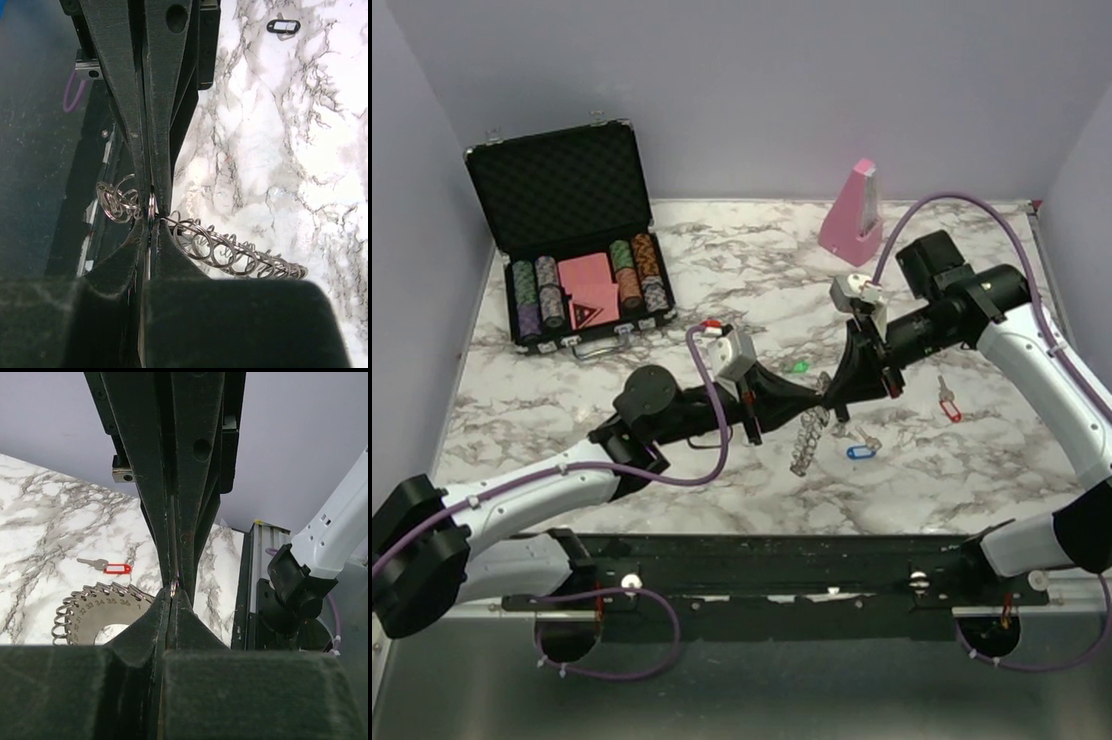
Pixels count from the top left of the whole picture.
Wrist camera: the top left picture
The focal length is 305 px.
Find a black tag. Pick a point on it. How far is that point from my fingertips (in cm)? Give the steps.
Where the fingertips would meet: pixel (152, 227), depth ≈ 14.9 cm
Black tag: pixel (283, 25), depth ≈ 45.3 cm
Forward = object depth − fingertip depth = 45.3 − 14.9 = 30.4 cm
Right of the fingertips ≈ 18.4 cm
Down from the fingertips ≈ -26.3 cm
Total distance = √(forward² + right² + down²) = √(30.4² + 18.4² + (-26.3)²) = 44.2 cm
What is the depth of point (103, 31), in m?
0.115
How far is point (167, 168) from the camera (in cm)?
13.2
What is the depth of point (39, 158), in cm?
51.7
